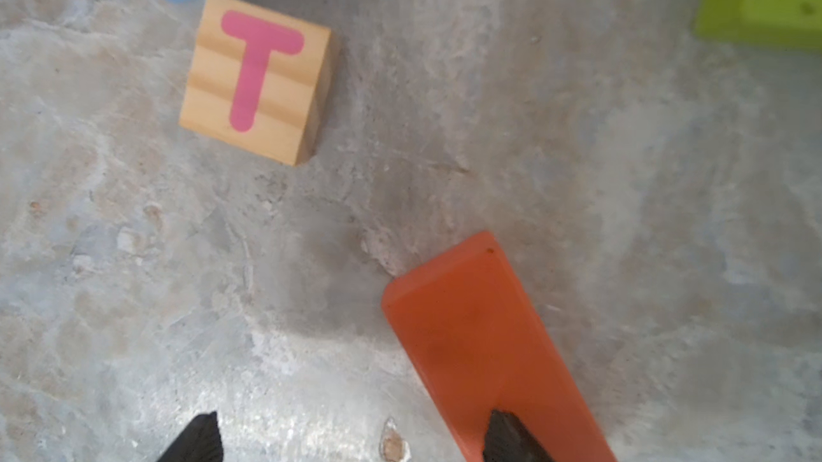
From the camera's view, the tan cube @ [263, 55] is located, with respect to the hand, on the left.
As seen in the photo, from the red-orange block @ [458, 310] the gripper is off to the left.
For the tan cube @ [263, 55] versus the red-orange block @ [458, 310] in the camera frame, the vertical direction is up.
